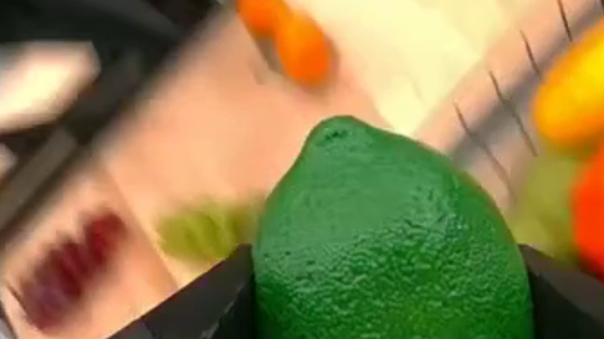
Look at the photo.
Measured from the camera, the lime located at <390, 312> is 8.2 cm away.
Measured from the camera, the point at <473, 253> is 8.4 cm away.
The point at <287, 338> lies at roughly 8.7 cm from the camera.
Comparing how far the point at <330, 253> and the point at <283, 36> are from the camera, the farther is the point at <283, 36>.
The nearer to the camera, of the point at <327, 293> and the point at <91, 274>, is the point at <327, 293>.
The point at <357, 67> has a depth from the camera of 51.6 cm.
